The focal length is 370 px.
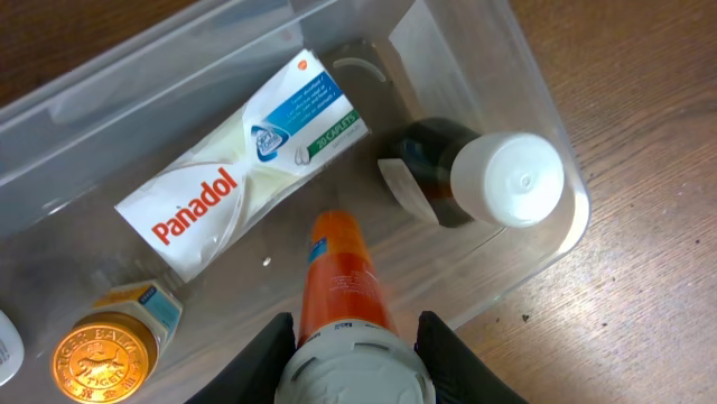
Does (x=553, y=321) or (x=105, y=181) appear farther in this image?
(x=553, y=321)

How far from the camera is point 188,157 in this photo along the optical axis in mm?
171

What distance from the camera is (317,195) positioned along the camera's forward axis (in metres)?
0.215

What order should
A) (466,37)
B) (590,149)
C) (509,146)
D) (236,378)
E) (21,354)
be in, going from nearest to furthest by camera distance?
(236,378) → (509,146) → (466,37) → (21,354) → (590,149)

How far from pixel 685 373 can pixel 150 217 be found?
37.7 centimetres

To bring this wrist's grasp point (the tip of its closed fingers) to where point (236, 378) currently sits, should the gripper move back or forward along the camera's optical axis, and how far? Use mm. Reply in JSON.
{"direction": "back", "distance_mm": 33}

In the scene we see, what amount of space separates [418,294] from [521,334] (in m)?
0.080

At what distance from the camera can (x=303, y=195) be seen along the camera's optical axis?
0.702ft

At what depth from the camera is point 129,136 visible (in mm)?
174

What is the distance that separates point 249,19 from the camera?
5.01 inches

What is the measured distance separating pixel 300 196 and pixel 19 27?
0.550 ft

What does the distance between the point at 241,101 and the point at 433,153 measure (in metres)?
0.116

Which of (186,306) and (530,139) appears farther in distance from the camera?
(186,306)

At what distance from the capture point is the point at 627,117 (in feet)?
0.784

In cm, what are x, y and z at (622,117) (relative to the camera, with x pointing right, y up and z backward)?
(17.4, 5.6, -23.8)

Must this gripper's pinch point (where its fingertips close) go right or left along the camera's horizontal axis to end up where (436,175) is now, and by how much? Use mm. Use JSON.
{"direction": "right", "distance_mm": 30}

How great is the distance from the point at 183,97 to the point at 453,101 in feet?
0.395

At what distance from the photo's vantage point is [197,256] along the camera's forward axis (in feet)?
0.586

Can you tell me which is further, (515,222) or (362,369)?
(515,222)

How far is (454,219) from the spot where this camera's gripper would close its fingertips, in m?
0.075

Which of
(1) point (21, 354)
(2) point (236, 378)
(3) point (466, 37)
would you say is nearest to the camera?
(2) point (236, 378)

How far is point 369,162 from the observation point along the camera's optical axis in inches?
8.56

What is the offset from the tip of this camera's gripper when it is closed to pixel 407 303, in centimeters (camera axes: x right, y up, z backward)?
(3.2, -3.1, -13.8)

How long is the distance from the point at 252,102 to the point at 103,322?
0.382 feet

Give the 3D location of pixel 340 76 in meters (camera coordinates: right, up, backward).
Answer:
(-0.011, 0.072, -0.209)

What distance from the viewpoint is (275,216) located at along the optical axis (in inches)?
8.41

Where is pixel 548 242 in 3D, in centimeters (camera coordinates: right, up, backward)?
(6.8, -1.5, -13.1)
